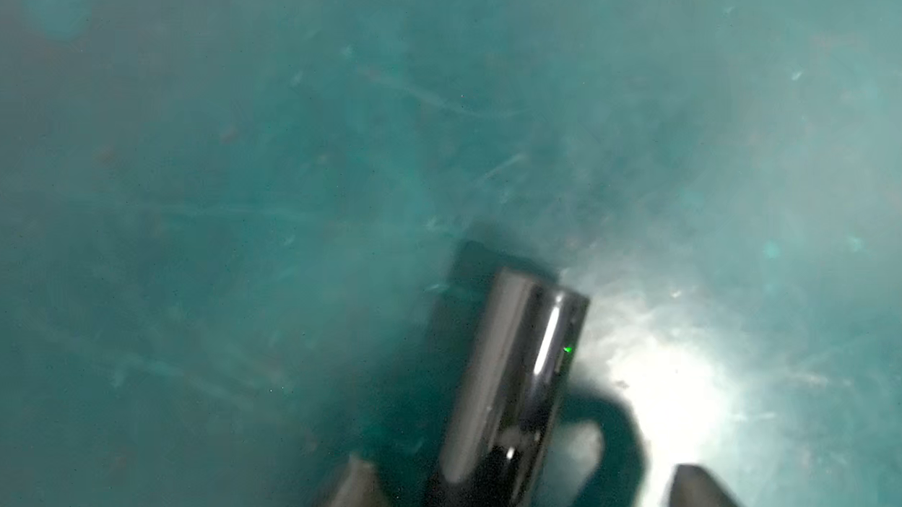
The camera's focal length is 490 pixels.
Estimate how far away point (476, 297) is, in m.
0.100
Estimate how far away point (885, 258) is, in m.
0.116
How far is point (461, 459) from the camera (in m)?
0.088
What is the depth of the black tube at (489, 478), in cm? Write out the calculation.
True size ≈ 1.8 cm
Edge pixels: (437, 464), (533, 491)
Apparent size = √((533 - 437)² + (491 - 464)²) = 100 px
Depth = focal length × true size / apparent size = 490 × 1.8 / 100 = 8.8 cm
